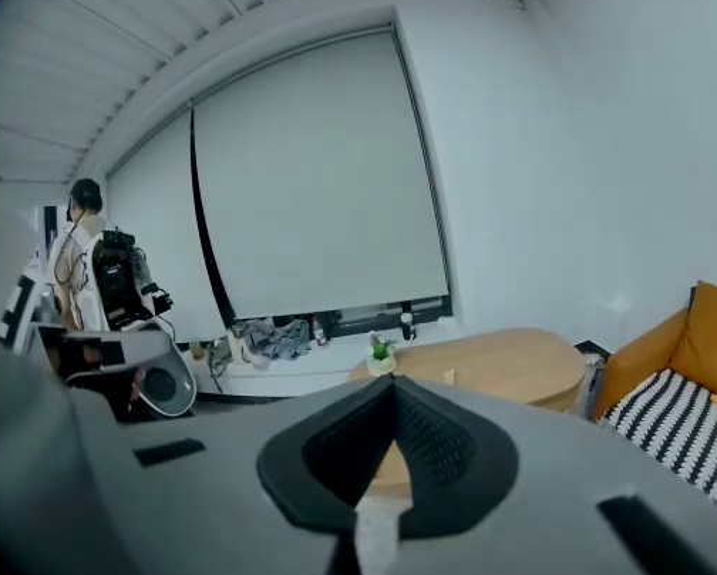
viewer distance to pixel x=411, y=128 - 1.06m
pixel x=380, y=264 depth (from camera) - 1.29m
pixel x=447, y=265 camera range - 1.20m
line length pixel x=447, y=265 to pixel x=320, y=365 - 1.00m
